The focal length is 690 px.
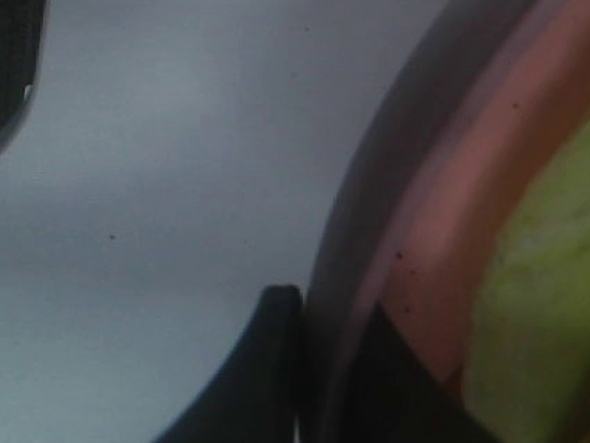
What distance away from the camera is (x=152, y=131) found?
0.21 meters

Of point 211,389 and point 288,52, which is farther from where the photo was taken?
point 288,52

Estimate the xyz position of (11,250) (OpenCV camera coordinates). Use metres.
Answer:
(-0.086, 0.009, 0.217)

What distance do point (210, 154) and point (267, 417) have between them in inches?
5.68

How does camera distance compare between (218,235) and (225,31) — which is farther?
(218,235)

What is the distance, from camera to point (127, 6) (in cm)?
18.6

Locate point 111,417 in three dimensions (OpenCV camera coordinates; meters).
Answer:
(-0.066, 0.071, 0.264)

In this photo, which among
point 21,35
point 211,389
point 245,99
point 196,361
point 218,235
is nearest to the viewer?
point 211,389

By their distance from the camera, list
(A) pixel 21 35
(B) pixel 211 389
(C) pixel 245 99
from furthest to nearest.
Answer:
(C) pixel 245 99 > (A) pixel 21 35 > (B) pixel 211 389

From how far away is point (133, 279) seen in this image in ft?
0.77

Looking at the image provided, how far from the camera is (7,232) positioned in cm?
21.4

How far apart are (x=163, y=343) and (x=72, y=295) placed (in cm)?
3.8

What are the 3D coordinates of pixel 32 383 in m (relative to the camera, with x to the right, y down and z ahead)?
(-0.089, 0.055, 0.246)

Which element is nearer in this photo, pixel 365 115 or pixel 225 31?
pixel 225 31

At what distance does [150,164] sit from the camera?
21.3 cm

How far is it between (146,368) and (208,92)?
10.7 centimetres

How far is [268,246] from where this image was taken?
0.787 feet

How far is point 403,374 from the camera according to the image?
0.09 metres

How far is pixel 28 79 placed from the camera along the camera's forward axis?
19.2 cm

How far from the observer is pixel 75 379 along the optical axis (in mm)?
250

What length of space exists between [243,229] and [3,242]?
0.241ft

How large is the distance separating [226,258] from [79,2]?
97mm

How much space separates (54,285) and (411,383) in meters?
0.17
